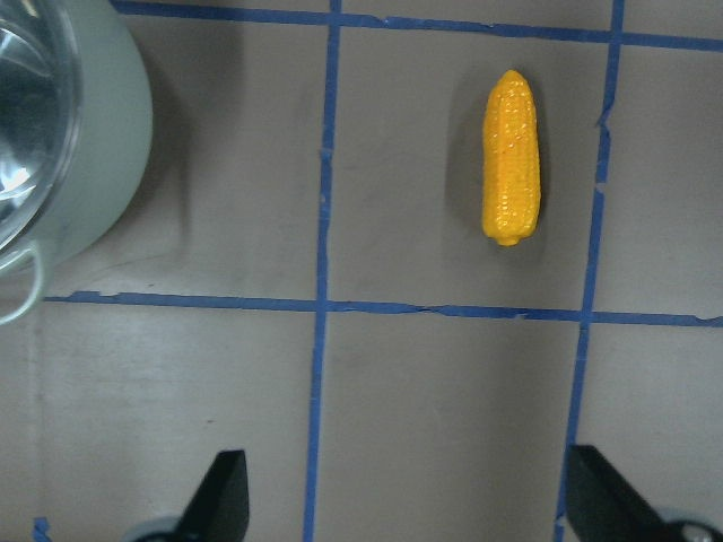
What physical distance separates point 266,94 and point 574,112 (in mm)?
257

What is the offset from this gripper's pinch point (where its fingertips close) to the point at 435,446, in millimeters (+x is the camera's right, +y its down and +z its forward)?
(50, 103, 314)

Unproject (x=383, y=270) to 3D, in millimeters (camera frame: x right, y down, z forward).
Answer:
(13, 3, 450)

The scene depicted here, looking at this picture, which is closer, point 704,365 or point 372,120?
point 372,120

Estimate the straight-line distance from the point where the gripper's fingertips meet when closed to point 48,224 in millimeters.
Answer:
274

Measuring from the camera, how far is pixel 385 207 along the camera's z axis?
0.443 metres

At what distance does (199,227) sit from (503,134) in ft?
0.847

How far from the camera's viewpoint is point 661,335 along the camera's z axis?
18.40 inches

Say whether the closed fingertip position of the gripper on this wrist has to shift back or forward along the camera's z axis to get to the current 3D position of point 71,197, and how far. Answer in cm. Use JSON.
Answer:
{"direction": "forward", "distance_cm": 16.1}

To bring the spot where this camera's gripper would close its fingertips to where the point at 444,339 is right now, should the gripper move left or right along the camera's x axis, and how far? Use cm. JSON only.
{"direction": "right", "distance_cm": 5.6}

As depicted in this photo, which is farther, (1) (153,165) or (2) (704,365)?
(2) (704,365)

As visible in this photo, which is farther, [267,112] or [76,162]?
[267,112]

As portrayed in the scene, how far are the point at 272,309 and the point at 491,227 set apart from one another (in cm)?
19.7

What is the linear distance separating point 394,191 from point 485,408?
211mm

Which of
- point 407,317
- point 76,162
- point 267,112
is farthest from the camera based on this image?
point 407,317

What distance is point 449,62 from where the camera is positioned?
42.9 cm

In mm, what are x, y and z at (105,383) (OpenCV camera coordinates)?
(-229, 101, 454)

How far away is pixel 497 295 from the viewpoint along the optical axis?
0.457m

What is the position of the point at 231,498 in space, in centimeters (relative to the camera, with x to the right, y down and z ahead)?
(-3.4, 5.7, 12.8)

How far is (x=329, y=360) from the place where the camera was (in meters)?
0.459

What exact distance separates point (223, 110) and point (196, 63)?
0.137ft

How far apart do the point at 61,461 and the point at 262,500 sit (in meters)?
0.182

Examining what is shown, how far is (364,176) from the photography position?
17.27 inches

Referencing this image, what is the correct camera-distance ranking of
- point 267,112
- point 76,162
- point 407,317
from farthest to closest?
point 407,317, point 267,112, point 76,162

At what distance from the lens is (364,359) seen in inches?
18.11

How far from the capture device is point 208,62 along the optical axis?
422 millimetres

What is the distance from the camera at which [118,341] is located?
0.450 m
